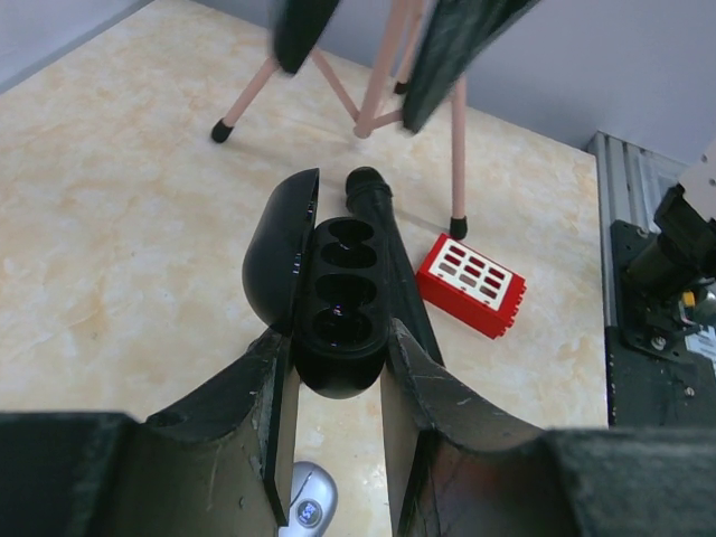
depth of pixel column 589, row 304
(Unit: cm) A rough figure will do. approximately 54 centimetres
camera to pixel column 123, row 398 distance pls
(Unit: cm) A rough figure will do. approximately 35 centimetres
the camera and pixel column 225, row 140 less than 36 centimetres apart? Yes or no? no
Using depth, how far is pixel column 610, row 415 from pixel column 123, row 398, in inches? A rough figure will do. approximately 17 inches
